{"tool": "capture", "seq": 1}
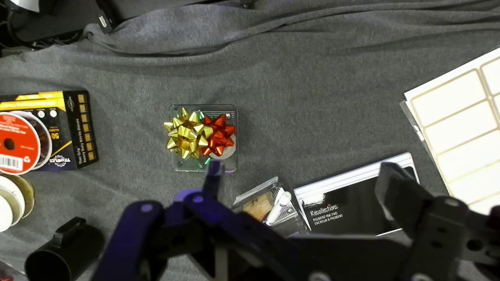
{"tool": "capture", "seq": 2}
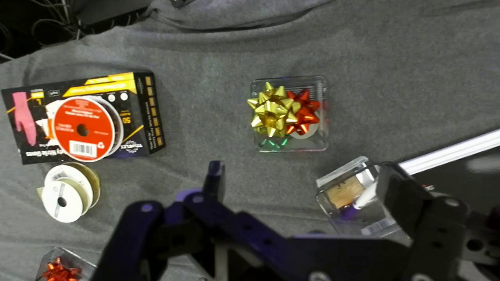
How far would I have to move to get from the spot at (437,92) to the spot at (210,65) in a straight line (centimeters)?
34.7 cm
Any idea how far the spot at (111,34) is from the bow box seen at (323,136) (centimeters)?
39.2 cm
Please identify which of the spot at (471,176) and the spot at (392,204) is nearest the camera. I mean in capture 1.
the spot at (392,204)
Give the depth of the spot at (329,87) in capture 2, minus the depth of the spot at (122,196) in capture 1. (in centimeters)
-9.7 cm
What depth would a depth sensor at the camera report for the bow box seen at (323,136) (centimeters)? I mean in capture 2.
46.2 cm
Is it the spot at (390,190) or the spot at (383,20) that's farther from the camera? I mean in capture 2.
the spot at (383,20)
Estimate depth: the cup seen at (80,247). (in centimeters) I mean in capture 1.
50.1 cm
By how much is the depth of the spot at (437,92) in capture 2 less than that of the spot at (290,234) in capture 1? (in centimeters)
8.1 cm
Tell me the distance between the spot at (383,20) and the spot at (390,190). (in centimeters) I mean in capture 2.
35.2 cm
